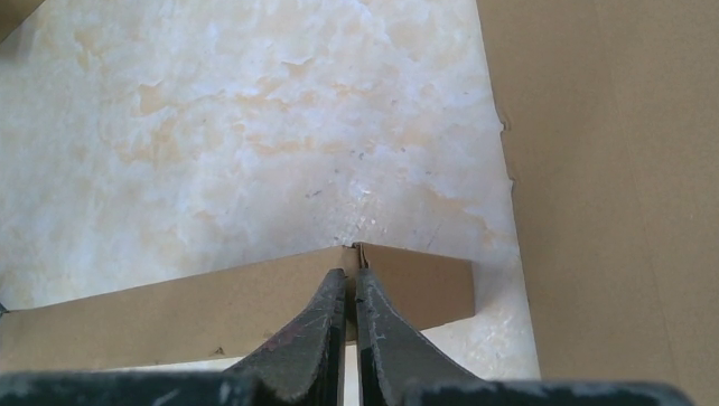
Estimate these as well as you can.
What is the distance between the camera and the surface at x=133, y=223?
39.8 centimeters

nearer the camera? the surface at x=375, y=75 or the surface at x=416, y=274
The surface at x=416, y=274

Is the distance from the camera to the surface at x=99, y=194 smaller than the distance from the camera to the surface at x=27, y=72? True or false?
True

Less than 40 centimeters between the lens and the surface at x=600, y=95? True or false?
True

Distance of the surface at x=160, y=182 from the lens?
39.0 centimeters

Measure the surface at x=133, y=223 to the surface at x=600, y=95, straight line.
35.1 centimeters

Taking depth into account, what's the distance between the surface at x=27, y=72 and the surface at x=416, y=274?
50.9 centimeters

